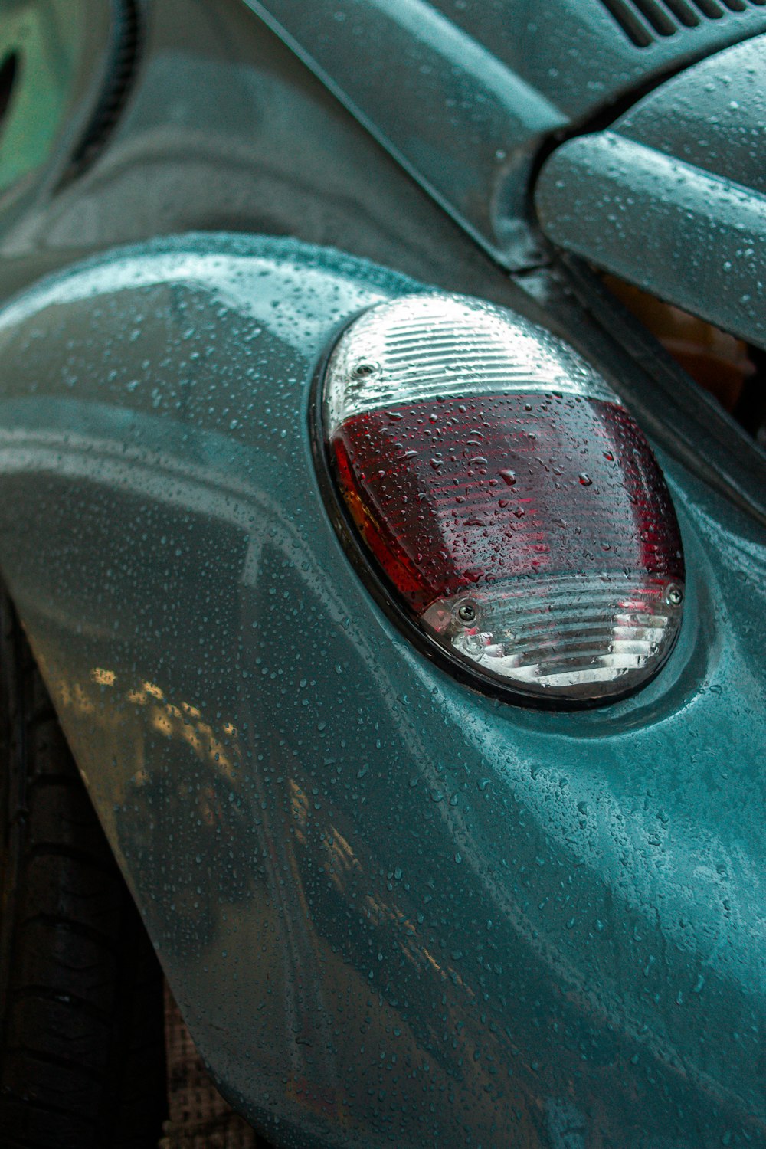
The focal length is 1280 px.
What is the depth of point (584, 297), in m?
0.772
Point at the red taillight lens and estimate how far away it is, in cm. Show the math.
Location: (504, 495)
Edges: (370, 312), (639, 682)
Size in the image = √((639 - 370)² + (682 - 312)²) = 457 px
Actual size ≈ 22.0 cm
Depth = focal length · actual size / size in the image = 1280 · 22.0 / 457 = 61.6 cm
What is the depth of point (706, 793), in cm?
59.4
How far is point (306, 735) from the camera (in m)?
0.590
